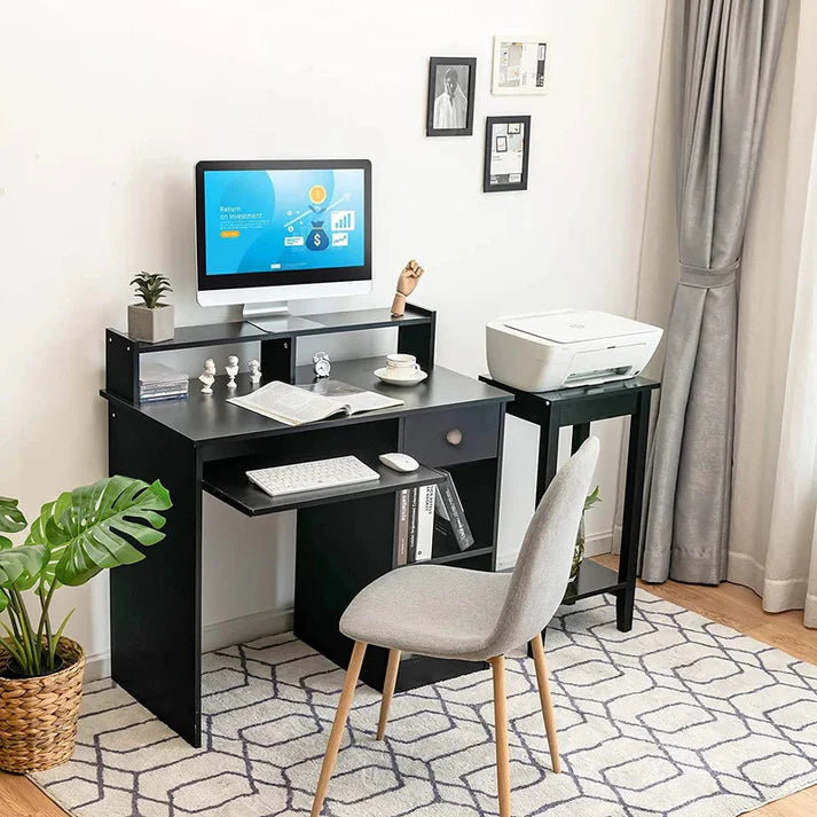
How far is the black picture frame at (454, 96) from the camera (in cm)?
337.1
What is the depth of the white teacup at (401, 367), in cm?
314.6
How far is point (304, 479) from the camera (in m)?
2.76
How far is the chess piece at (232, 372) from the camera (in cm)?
310.3
